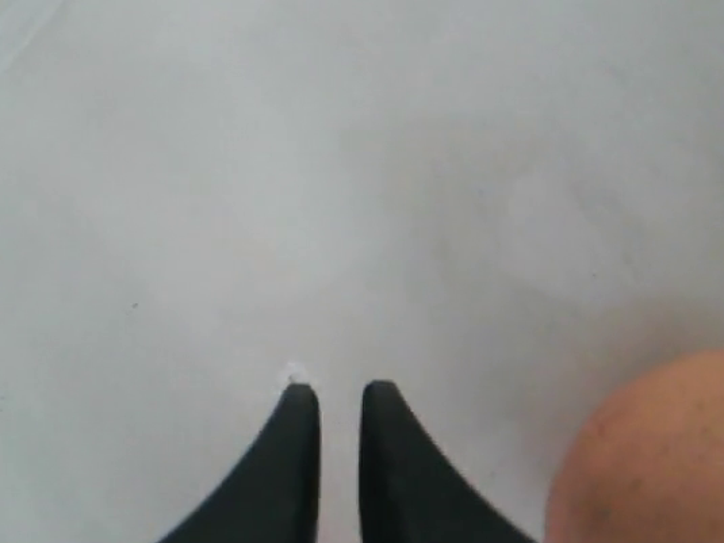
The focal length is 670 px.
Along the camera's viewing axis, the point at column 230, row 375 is 0.15 metres out.
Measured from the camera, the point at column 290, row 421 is 0.10 metres away.
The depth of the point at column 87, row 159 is 0.15 metres.
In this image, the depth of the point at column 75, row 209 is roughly 0.16 metres.
